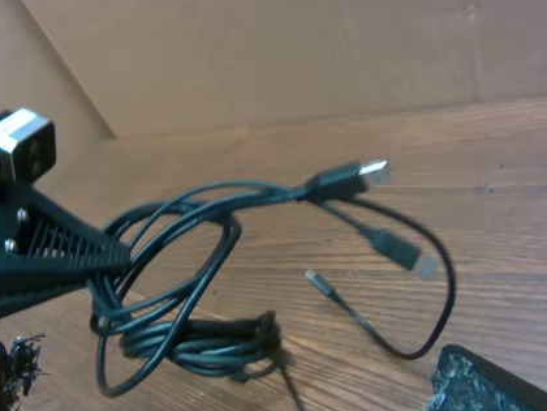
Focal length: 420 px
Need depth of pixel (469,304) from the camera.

I'd say 377 mm.

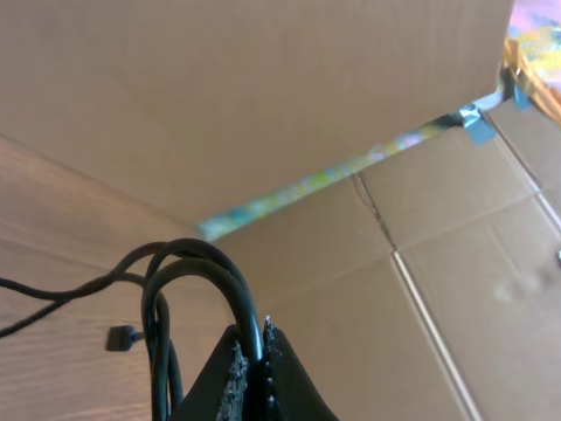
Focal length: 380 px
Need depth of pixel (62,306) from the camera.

I'd say 489 mm.

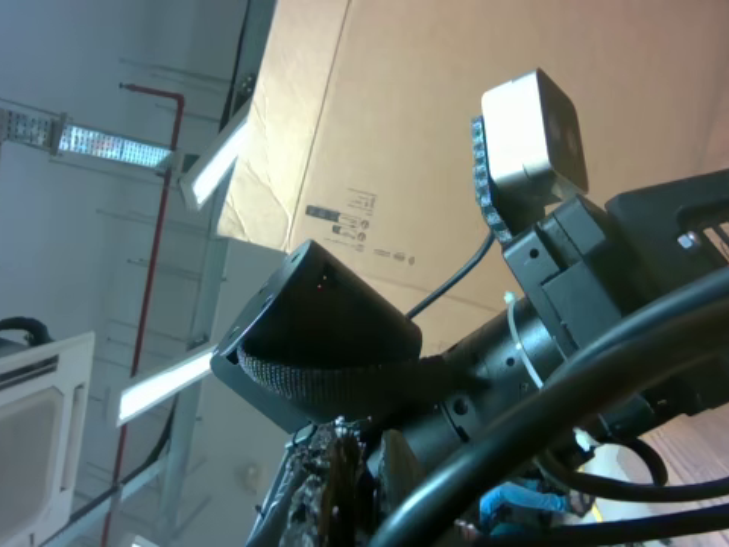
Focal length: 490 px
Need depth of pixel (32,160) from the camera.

I'd say 2310 mm.

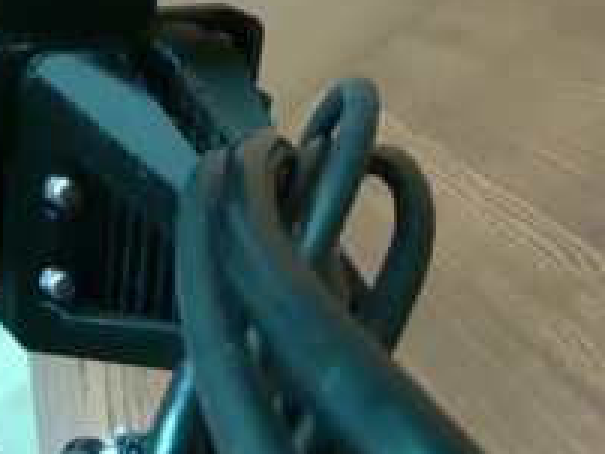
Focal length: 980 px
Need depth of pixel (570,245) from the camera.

I'd say 668 mm.

